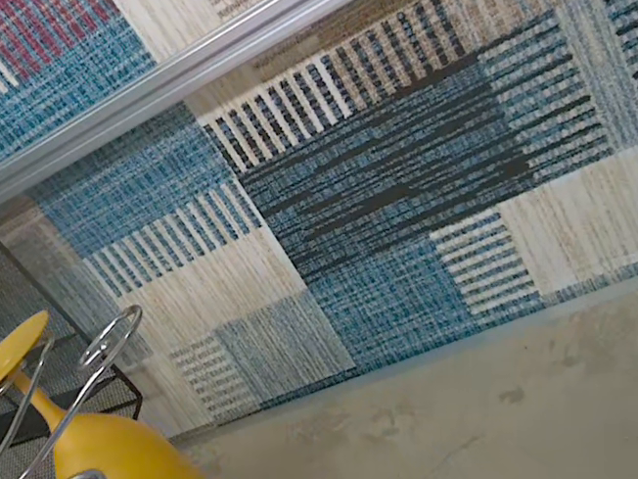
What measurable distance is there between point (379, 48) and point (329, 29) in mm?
47

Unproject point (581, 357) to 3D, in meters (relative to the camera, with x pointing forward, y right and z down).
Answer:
(0.625, 0.226, 0.092)

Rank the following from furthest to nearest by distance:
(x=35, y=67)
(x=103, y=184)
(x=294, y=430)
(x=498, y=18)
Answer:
(x=294, y=430)
(x=103, y=184)
(x=35, y=67)
(x=498, y=18)

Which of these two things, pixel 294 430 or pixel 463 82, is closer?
pixel 463 82

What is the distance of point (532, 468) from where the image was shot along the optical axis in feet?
1.879

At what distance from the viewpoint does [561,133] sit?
0.610 meters

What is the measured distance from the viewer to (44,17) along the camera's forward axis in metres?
0.571

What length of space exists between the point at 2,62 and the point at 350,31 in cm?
33.5

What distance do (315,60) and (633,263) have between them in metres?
0.351

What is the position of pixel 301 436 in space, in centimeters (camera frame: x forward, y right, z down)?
(73.3, -2.4, 19.3)

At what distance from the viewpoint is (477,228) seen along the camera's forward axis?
0.671 metres

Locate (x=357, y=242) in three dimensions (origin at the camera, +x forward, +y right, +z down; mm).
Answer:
(695, 36, 0)

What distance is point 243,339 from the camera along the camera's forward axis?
77.8 cm

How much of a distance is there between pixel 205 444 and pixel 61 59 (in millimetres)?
450

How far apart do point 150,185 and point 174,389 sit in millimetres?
266

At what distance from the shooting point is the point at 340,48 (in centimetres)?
58.7

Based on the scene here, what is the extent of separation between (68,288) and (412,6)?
488mm

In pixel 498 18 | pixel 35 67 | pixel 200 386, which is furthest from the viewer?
pixel 200 386

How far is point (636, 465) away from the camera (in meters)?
0.534

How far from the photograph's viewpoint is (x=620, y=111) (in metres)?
0.592

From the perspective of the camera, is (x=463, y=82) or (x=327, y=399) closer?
(x=463, y=82)

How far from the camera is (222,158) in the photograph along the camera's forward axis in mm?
655

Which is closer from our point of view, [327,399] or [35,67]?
[35,67]
